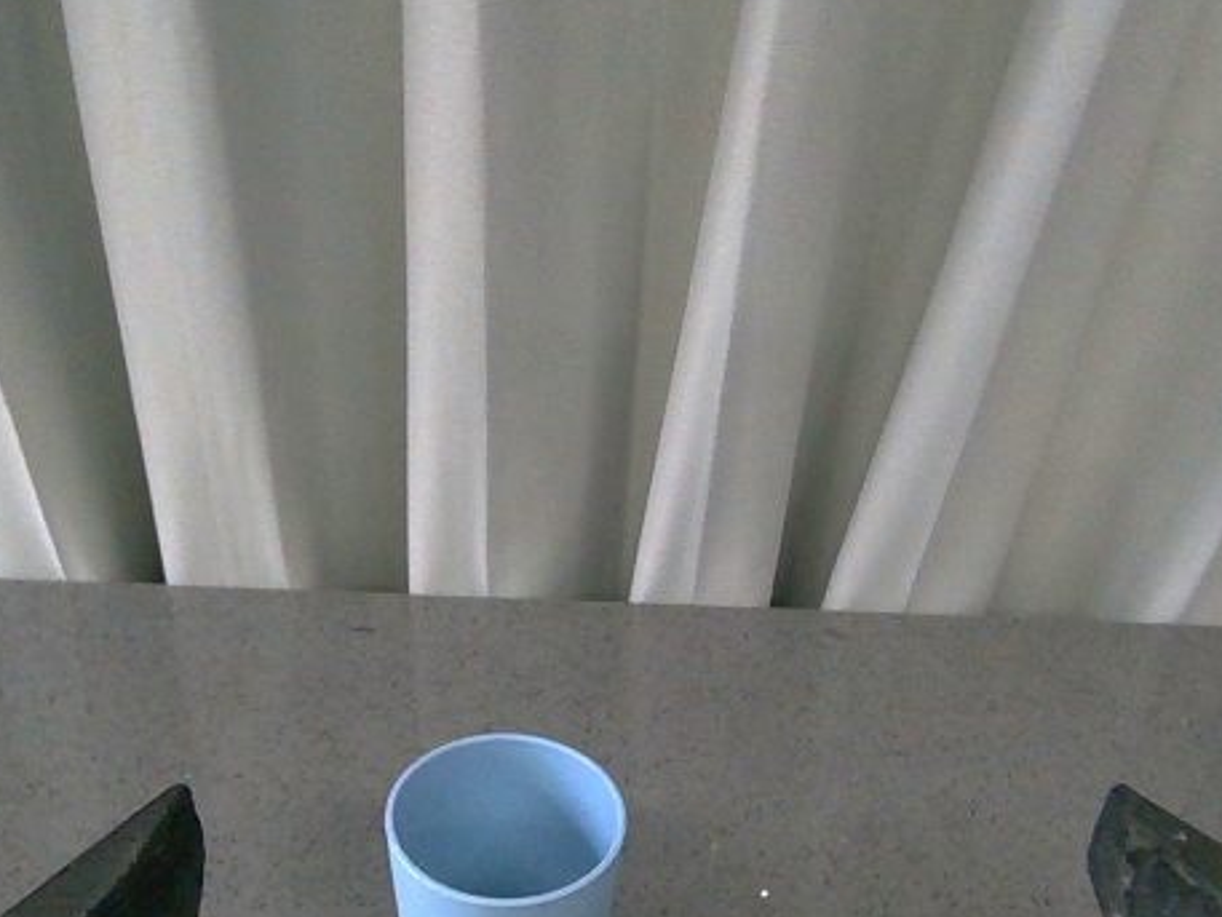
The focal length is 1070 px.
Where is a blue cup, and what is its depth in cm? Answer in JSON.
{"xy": [504, 824], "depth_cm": 39.2}
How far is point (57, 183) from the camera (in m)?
0.551
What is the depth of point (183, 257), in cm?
53.2
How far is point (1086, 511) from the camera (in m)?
0.642
